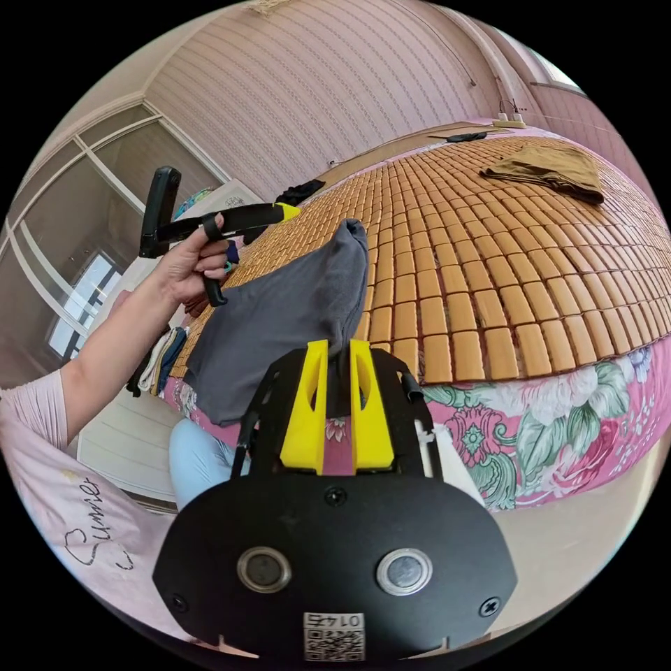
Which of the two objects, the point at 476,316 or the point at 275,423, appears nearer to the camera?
the point at 275,423

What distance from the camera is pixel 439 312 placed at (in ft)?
0.55

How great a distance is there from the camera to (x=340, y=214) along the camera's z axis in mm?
431

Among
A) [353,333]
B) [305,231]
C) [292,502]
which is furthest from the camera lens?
[305,231]

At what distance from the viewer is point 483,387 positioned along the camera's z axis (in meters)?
0.12

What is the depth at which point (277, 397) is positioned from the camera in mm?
78

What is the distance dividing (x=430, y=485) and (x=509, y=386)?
124 millimetres

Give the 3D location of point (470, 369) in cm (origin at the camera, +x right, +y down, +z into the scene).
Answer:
(10.4, 2.2, 13.0)

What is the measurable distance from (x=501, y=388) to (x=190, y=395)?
452 millimetres

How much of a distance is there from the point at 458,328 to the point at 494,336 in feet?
0.11

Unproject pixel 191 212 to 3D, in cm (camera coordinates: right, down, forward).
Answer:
(-118.3, -105.3, 112.9)

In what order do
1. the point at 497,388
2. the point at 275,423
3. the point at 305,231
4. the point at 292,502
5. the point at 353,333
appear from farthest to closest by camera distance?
the point at 305,231 → the point at 353,333 → the point at 497,388 → the point at 275,423 → the point at 292,502

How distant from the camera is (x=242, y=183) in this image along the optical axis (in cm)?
139.2

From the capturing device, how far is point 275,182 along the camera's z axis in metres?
1.41

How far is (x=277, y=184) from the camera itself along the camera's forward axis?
142.5 cm

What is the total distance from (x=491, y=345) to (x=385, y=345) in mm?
93

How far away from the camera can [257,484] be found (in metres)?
0.04

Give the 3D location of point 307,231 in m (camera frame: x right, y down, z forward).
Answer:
(-0.078, -0.288, 0.466)

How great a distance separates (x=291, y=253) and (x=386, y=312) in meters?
0.33

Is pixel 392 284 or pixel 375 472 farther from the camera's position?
pixel 392 284

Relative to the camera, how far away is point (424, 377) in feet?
0.48

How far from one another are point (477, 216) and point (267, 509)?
1.161 feet

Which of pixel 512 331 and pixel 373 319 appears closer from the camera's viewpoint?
pixel 512 331
